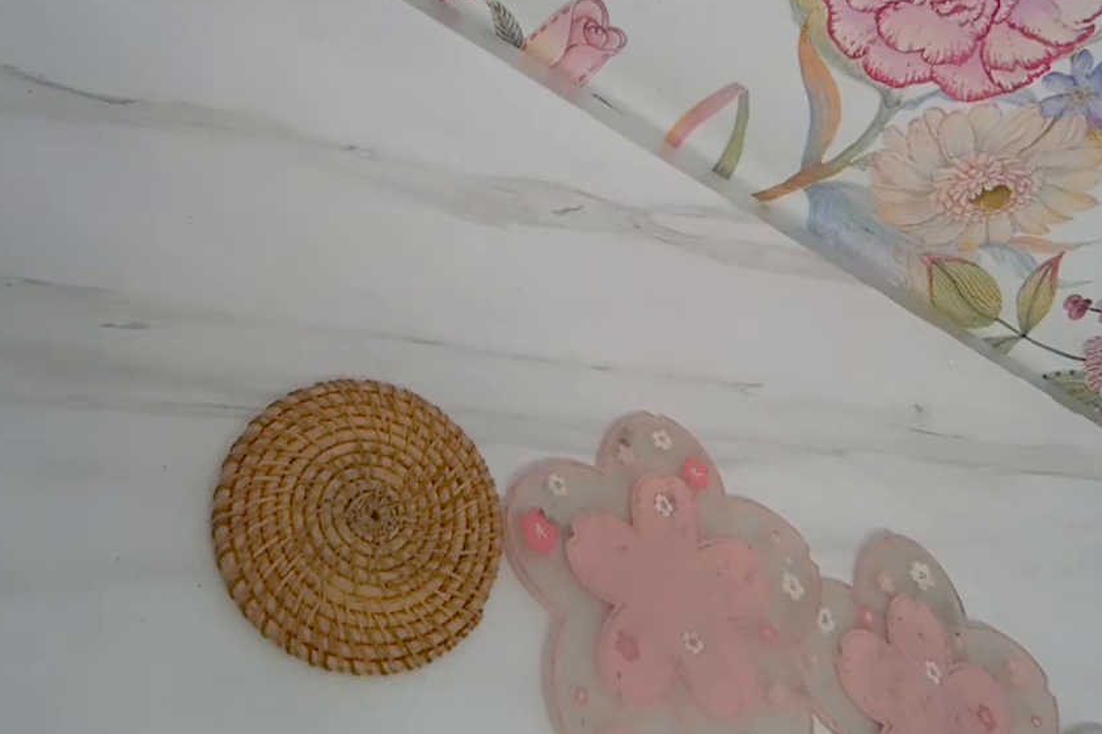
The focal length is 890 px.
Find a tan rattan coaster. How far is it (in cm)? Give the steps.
Pixel: (359, 517)
Edges: (357, 380), (357, 671)
Size in pixels = 671 - 380 = 291 px
True size ≈ 10.4 cm
Depth = focal length * true size / size in pixels = 890 * 10.4 / 291 = 31.8 cm
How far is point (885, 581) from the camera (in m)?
0.430
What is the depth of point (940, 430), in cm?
52.2
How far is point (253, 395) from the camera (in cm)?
33.8
